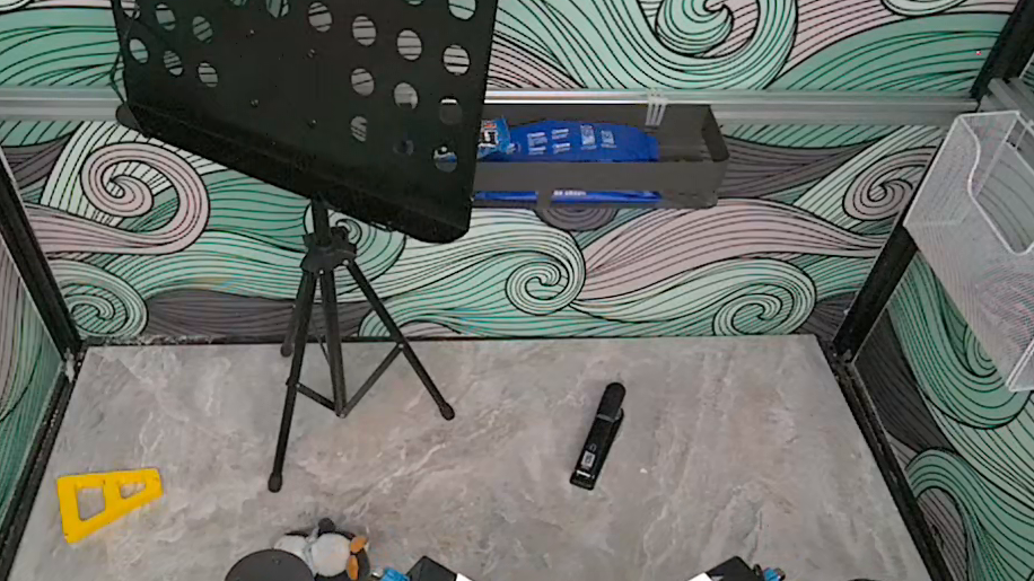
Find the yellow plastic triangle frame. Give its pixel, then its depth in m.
(94, 502), 1.037 m
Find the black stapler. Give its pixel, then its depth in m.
(611, 408), 1.086 m
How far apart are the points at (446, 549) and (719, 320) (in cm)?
58.1
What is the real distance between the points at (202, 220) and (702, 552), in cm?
78.4
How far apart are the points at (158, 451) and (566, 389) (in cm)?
57.2
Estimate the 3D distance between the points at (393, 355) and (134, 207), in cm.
40.8
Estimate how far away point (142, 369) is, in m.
1.20
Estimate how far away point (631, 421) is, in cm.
114.8
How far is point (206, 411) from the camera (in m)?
1.15
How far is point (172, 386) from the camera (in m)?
1.19
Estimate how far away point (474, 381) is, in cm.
118.8
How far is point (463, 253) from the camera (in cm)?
116.3
